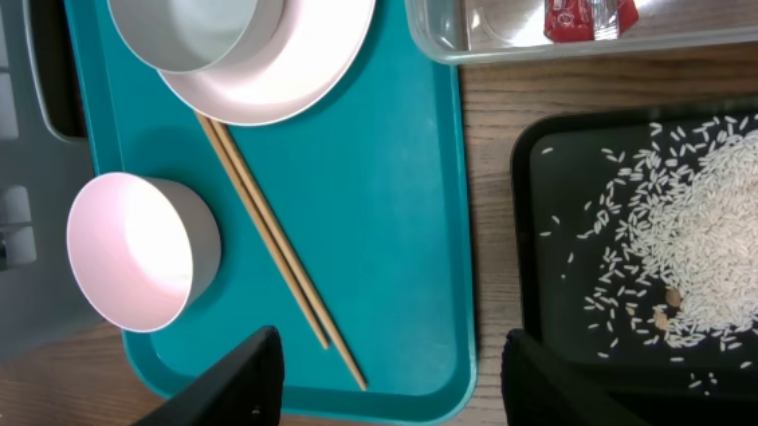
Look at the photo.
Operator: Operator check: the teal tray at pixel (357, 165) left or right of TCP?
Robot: Left.
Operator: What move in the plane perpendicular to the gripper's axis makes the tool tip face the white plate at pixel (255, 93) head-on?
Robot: Left: 3.9 in, up: 0.3 in.
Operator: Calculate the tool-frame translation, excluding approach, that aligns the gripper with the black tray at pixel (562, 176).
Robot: Right: 4.1 in, down: 1.2 in.
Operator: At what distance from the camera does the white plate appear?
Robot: Approx. 12.3 in.
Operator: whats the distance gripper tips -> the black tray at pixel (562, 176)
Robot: Approx. 8.1 in.
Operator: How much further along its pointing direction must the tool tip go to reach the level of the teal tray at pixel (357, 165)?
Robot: Approx. 8.4 in.
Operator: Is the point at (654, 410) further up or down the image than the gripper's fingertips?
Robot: Down.
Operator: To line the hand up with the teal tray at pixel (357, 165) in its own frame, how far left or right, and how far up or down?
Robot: Left: 1.0 in, down: 1.5 in.
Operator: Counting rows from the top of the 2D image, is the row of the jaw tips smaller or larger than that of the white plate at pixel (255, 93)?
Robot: Larger.
